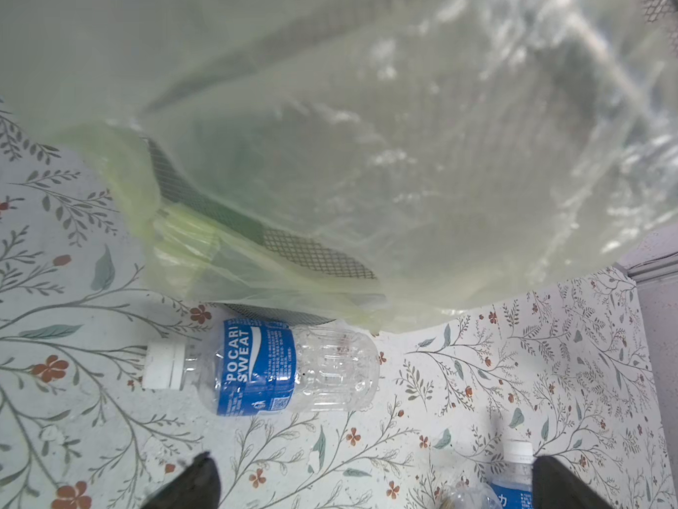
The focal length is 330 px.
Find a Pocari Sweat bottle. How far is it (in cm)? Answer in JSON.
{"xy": [267, 365], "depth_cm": 21.8}
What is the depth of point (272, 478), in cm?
25.9
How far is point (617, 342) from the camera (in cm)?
60.9
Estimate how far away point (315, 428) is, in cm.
28.5
